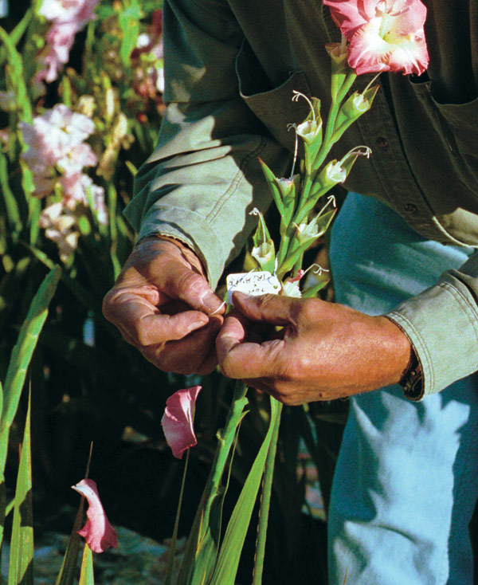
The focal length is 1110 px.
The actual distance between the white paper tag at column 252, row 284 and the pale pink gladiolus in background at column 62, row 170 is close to 704 millimetres.
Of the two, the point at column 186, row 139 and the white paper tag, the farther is the point at column 186, row 139.
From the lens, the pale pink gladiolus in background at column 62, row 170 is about 1308 millimetres away.
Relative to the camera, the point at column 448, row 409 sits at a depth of 907 millimetres.
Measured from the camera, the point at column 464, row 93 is 768 millimetres away.
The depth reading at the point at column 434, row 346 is 694 millimetres.
